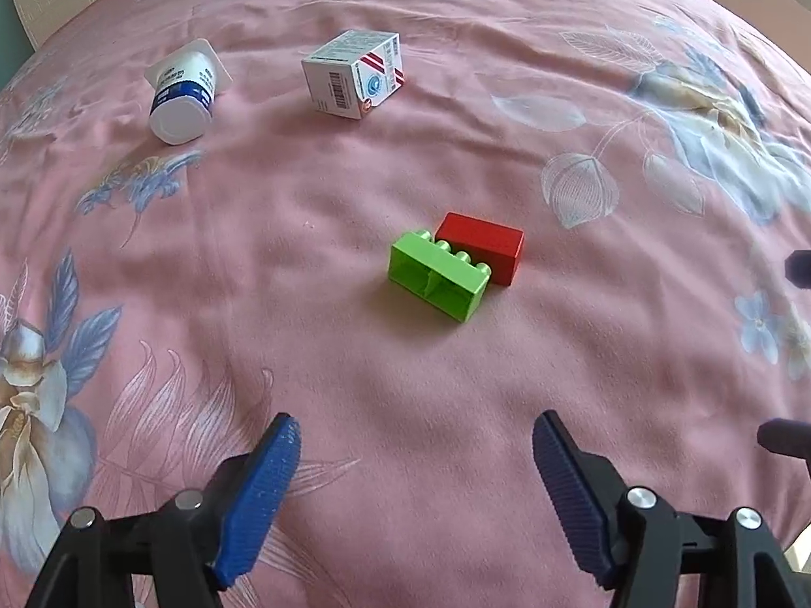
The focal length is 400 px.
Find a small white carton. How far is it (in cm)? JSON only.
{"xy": [354, 74], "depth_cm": 21.1}
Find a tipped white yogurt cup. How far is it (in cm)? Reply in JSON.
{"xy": [181, 95], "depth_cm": 21.2}
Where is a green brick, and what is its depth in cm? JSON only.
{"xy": [439, 274], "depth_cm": 17.1}
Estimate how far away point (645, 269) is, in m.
0.182
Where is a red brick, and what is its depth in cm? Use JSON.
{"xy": [484, 245], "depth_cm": 18.1}
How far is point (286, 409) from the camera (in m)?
0.165
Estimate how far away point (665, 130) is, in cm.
22.7
